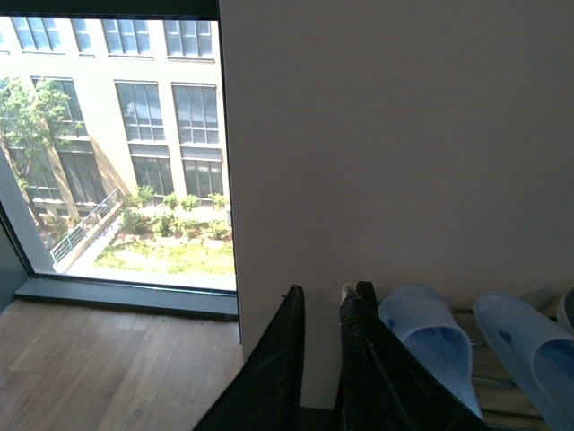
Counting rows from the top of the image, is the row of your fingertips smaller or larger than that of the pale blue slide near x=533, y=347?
smaller
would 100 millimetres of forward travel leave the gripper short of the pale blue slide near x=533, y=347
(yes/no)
yes
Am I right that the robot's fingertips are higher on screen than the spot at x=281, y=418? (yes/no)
yes
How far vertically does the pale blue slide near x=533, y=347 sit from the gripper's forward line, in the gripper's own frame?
251 millimetres down
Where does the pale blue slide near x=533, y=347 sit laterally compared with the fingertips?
267 millimetres to the right
